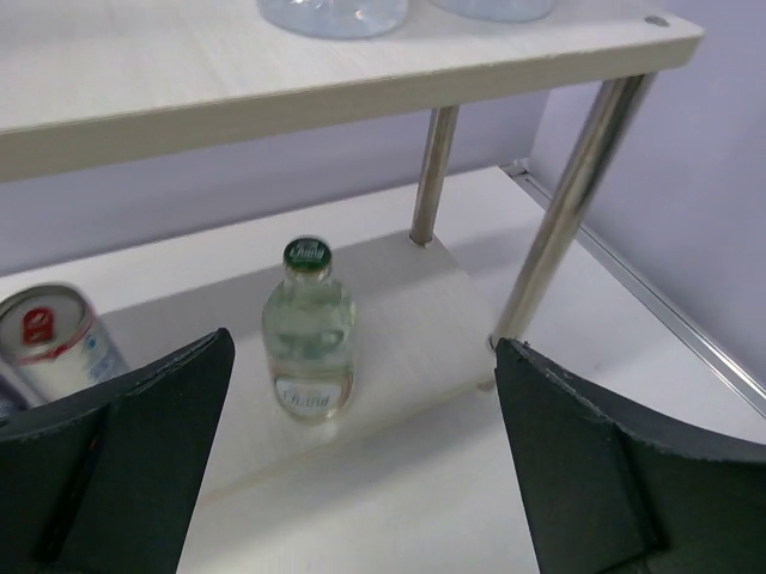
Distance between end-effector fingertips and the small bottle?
The fingertips are 156 millimetres from the small bottle.
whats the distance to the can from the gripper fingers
I'd put it at 203 millimetres.
